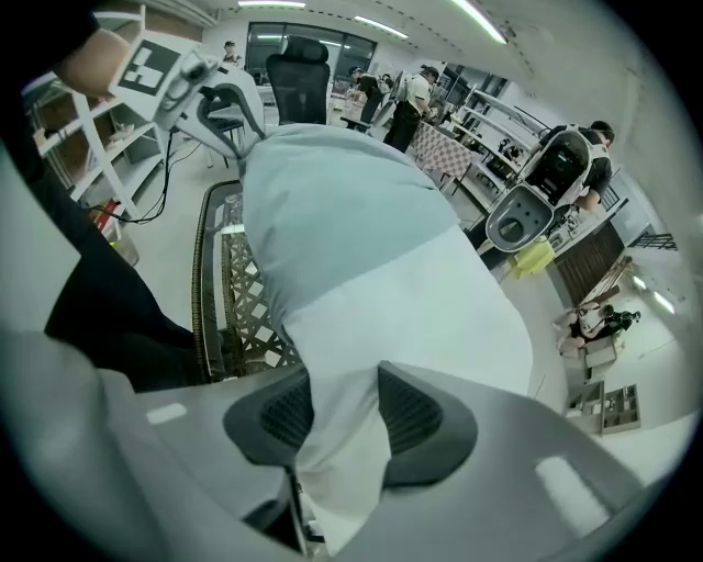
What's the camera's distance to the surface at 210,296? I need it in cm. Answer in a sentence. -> In camera coordinates, the surface at 210,296 has a depth of 22.5 centimetres.
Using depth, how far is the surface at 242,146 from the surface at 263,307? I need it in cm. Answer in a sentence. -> From the surface at 242,146 to the surface at 263,307 it is 23.5 centimetres.
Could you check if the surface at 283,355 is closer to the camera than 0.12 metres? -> nope
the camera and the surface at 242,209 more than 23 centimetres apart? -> yep
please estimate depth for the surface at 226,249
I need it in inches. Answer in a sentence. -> In this image, the depth of the surface at 226,249 is roughly 10.6 inches.
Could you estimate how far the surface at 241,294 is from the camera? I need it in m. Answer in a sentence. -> The range from the camera to the surface at 241,294 is 0.245 metres.
